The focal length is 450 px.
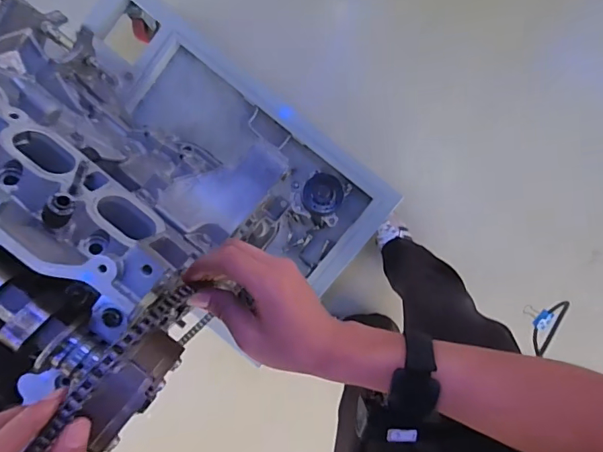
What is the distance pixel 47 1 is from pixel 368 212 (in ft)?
4.553

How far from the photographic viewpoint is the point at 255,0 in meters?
1.796

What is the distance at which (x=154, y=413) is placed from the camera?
1.795 metres

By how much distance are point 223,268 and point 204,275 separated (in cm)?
1.8

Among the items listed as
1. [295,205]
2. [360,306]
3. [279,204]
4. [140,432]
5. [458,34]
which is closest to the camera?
[279,204]

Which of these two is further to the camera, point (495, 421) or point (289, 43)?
point (289, 43)

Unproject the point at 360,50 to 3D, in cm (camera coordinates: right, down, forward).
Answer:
(25.0, -73.7, 180.6)

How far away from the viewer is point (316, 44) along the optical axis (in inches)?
73.05

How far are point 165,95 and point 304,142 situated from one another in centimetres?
38.8

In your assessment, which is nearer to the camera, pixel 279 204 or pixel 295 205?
pixel 279 204

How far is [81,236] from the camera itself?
364 millimetres

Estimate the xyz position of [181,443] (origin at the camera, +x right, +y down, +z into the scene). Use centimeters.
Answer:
(-45.5, 82.7, 180.0)

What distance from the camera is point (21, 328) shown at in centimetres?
29.7

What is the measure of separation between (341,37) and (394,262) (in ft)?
3.562

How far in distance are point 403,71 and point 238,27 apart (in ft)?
2.353

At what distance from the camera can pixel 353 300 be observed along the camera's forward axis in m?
1.289

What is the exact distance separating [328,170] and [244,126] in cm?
25.1

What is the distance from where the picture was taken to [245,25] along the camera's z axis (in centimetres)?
184.7

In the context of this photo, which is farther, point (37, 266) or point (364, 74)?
point (364, 74)

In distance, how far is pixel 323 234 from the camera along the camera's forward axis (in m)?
1.177

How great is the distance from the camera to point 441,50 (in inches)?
63.38

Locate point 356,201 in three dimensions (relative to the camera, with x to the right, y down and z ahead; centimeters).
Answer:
(14.5, -6.7, 114.4)

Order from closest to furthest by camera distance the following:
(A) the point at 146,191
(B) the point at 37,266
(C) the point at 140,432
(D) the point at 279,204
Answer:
1. (B) the point at 37,266
2. (A) the point at 146,191
3. (D) the point at 279,204
4. (C) the point at 140,432
